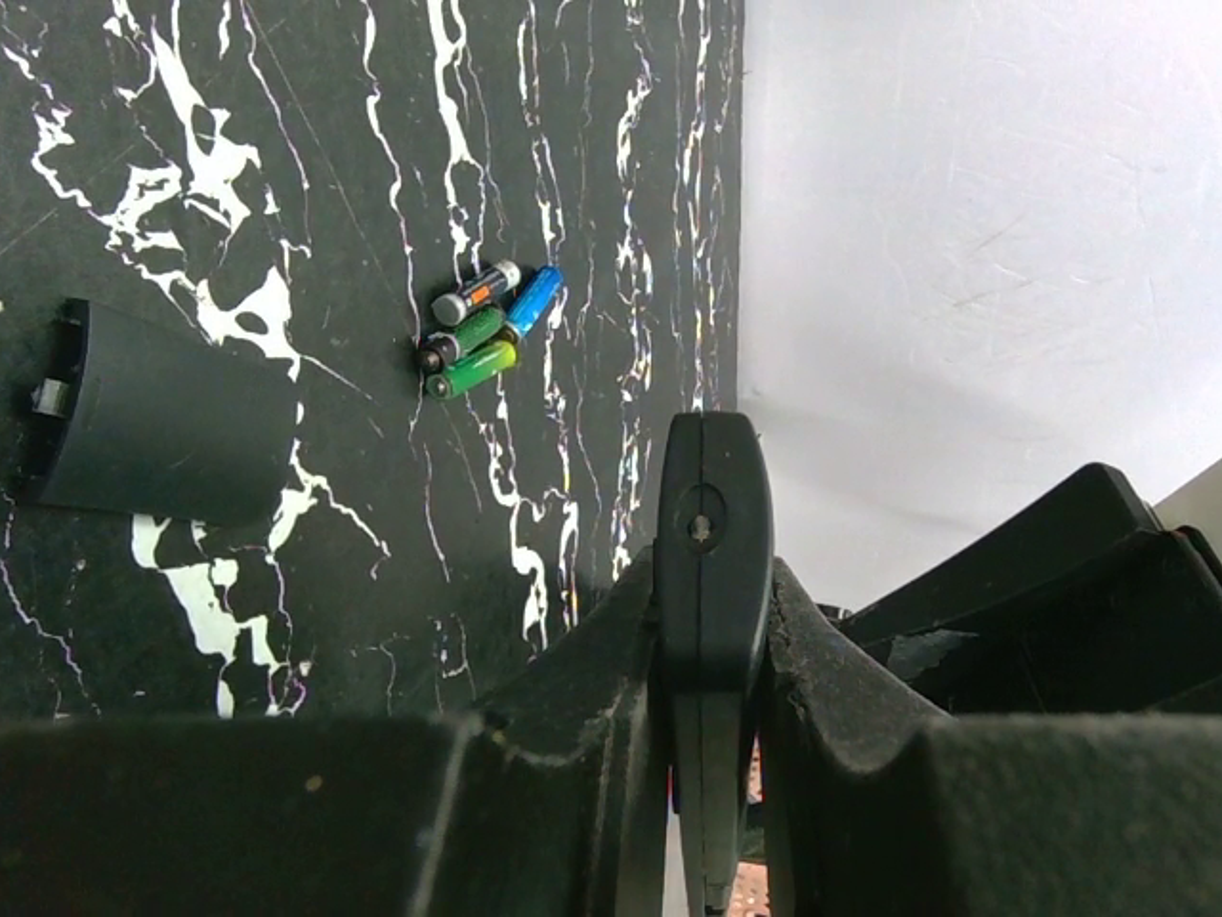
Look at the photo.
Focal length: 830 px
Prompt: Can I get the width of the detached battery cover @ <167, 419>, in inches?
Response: Approximately 1.5 inches.

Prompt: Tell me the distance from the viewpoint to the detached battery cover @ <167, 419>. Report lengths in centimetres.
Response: Roughly 16.7 centimetres from the viewpoint.

